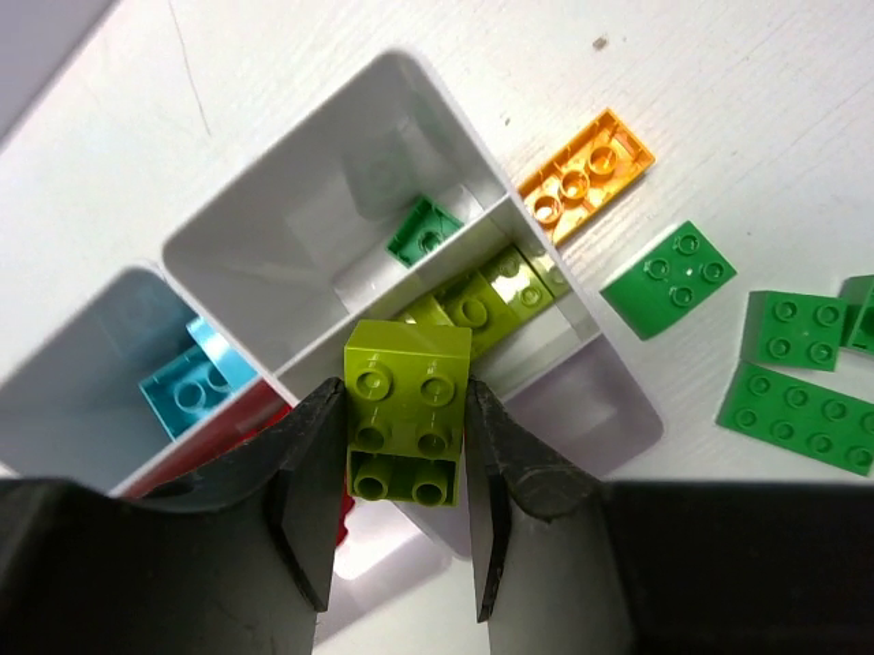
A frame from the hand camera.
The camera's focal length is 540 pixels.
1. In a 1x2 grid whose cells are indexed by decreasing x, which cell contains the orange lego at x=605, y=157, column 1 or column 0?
Column 0.
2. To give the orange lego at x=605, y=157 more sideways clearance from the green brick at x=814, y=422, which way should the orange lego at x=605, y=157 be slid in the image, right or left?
Left.
